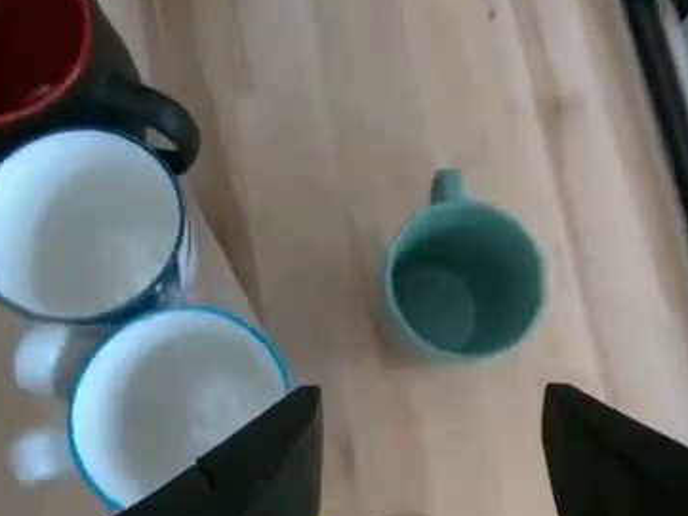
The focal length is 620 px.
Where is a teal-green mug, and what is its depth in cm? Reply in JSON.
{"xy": [465, 263], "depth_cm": 40.1}
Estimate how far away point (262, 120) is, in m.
0.43
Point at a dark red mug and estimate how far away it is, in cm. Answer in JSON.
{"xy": [2, 59], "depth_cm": 29.2}
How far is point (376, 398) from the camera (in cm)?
40.4
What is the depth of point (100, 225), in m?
0.26
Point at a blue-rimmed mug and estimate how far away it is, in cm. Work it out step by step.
Pixel: (182, 377)
Endpoints: (42, 481), (251, 325)
Span in the image = sqrt((251 - 42)^2 + (481 - 325)^2) = 261 px
Actual span ≈ 10.0 cm
Depth = focal length * actual span / span in the image = 620 * 10.0 / 261 = 23.8 cm
